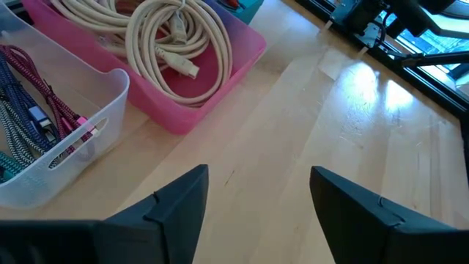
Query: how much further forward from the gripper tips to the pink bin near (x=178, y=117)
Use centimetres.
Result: 14.7 centimetres.
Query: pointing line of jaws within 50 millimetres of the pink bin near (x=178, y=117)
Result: No.
